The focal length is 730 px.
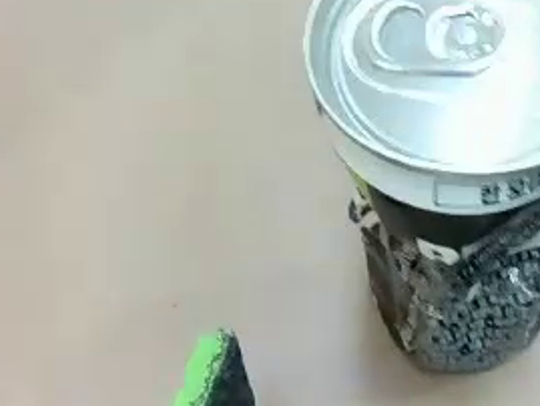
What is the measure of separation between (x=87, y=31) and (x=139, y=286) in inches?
4.83

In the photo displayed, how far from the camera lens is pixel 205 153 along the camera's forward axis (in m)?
0.268

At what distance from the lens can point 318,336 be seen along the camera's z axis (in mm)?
231

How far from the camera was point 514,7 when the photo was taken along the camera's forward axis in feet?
0.373

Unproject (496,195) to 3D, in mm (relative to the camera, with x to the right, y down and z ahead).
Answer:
(34, -1, 107)

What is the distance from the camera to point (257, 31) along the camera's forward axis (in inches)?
11.26

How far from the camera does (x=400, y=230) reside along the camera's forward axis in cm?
12.3

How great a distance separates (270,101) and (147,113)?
49 millimetres

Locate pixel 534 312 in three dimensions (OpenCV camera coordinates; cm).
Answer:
(7.4, 3.2, 19.4)

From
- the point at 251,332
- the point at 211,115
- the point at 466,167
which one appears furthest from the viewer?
the point at 211,115

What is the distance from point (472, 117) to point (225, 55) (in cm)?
18.8

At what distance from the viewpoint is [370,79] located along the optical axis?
11.4cm

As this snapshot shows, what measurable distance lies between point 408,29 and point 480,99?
0.017 metres

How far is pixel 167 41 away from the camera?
29.4cm

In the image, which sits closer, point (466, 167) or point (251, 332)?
point (466, 167)

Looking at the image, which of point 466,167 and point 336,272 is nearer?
point 466,167

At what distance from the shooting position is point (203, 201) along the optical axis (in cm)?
26.0
